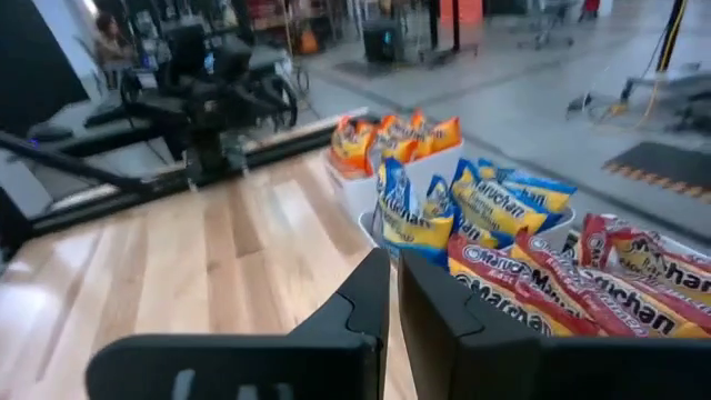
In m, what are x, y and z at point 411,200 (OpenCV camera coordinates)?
(0.052, -0.001, 0.353)

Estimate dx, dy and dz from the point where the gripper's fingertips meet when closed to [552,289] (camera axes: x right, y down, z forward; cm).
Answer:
(12.2, 4.2, 13.4)

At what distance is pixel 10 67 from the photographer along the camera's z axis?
11.017 ft

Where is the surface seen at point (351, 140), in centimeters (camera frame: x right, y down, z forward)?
(-1.1, -8.4, 49.2)

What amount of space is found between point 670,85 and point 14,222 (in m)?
3.940

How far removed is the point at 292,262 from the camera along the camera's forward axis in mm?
484

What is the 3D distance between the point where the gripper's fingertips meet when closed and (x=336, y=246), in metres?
0.394

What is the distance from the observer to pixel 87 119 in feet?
3.503

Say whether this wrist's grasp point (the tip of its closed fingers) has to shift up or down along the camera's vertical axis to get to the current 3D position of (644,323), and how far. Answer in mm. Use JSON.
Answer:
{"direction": "down", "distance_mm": 55}

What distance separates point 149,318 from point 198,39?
16.97 inches

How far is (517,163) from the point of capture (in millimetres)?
2241

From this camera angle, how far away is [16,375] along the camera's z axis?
1.297ft

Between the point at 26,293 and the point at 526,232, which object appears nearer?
the point at 526,232

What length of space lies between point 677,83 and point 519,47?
2169mm

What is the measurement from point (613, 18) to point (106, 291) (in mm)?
6742

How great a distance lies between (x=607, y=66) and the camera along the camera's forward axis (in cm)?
348.9

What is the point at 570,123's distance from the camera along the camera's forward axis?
8.497ft

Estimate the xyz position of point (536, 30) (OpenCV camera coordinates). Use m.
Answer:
(2.573, -2.497, 5.146)

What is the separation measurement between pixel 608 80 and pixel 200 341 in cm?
399.7

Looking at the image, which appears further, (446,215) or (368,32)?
(368,32)

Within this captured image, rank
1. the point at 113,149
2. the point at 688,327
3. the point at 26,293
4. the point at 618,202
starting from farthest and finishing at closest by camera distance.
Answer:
the point at 618,202 > the point at 113,149 > the point at 26,293 > the point at 688,327

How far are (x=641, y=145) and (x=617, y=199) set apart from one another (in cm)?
68.6

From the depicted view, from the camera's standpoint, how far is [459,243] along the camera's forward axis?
28.1 cm

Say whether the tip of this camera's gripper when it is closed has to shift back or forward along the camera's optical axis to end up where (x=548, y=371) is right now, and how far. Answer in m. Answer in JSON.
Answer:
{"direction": "back", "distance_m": 0.069}

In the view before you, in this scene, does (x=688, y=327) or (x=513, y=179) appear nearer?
(x=688, y=327)

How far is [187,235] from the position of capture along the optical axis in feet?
1.912

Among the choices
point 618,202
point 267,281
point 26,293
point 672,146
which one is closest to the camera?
point 267,281
